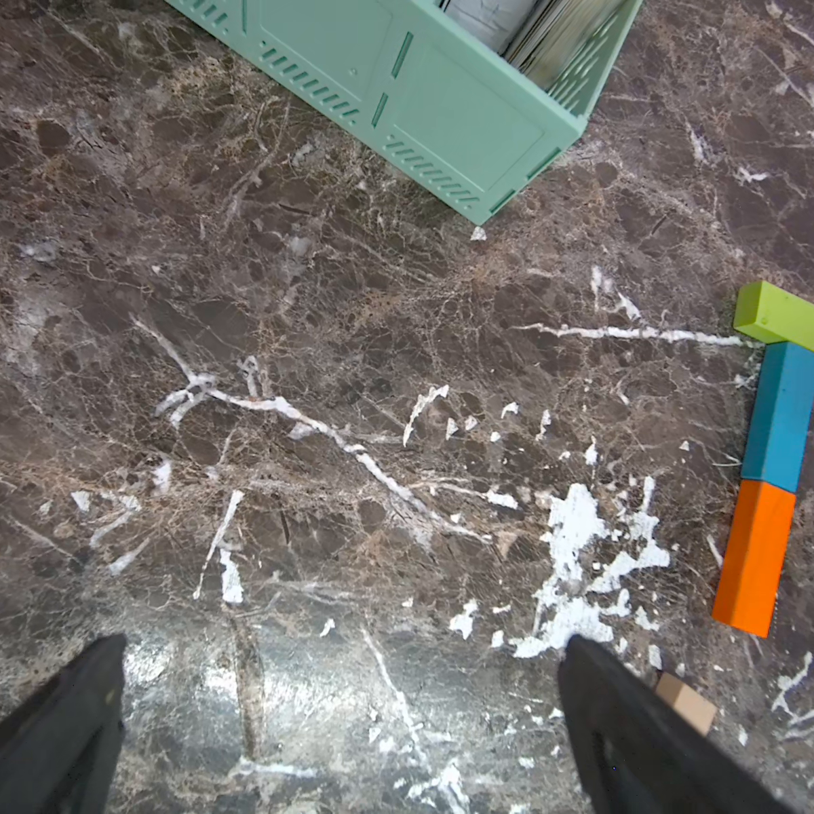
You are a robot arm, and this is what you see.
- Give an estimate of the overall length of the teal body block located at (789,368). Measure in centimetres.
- 9 centimetres
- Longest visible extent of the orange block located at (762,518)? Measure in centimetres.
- 9 centimetres
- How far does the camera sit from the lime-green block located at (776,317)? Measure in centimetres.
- 30 centimetres
